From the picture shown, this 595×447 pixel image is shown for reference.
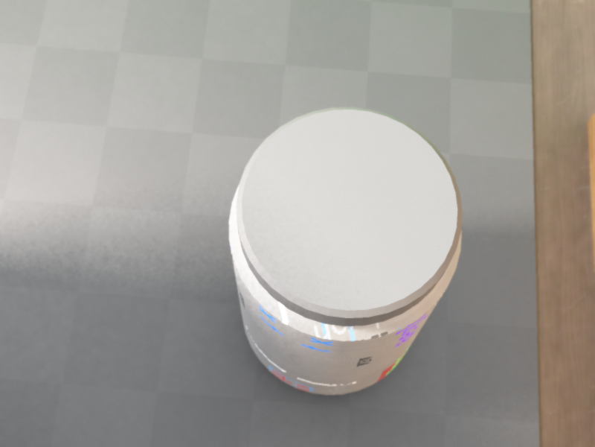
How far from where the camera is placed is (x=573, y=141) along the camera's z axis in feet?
3.713

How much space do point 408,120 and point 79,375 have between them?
20.8 centimetres

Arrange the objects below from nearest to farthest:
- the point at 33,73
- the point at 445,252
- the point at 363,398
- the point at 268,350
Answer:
1. the point at 445,252
2. the point at 268,350
3. the point at 363,398
4. the point at 33,73

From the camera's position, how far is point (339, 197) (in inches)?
11.36

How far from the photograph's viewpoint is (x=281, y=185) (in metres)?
0.290

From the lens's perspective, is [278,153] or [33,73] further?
[33,73]

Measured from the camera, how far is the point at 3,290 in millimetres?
414

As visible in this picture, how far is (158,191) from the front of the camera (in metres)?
0.433

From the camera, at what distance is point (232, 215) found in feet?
1.004

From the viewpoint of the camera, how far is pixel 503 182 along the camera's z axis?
438mm

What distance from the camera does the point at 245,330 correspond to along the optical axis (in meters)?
0.400

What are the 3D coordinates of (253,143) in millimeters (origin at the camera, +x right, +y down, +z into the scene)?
(-23, -41, 444)

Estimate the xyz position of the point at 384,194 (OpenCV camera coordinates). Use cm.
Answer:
(2.9, -1.0, 28.9)

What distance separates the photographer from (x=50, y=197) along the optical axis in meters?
0.431

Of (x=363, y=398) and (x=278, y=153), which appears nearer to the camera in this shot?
(x=278, y=153)

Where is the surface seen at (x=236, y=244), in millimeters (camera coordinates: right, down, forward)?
(-21, 7, 301)

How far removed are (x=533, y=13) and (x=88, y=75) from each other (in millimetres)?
890

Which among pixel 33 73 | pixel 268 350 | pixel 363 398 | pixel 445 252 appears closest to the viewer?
pixel 445 252

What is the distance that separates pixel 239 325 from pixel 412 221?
0.148 meters

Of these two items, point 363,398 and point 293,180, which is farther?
point 363,398

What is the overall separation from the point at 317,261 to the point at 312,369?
78 millimetres

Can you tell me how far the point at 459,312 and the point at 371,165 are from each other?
0.479ft

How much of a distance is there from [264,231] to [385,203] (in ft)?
0.136
